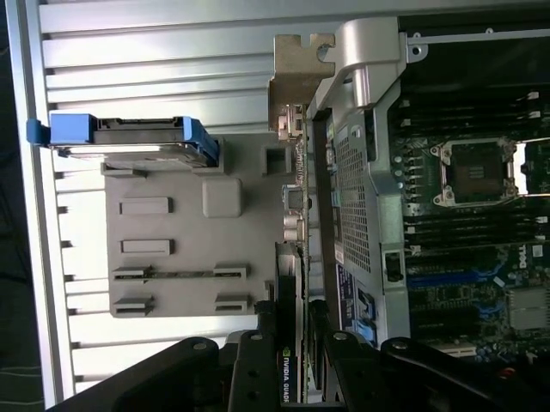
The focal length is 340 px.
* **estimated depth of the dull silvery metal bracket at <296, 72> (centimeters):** 13
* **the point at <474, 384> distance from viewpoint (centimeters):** 8
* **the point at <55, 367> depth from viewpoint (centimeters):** 39
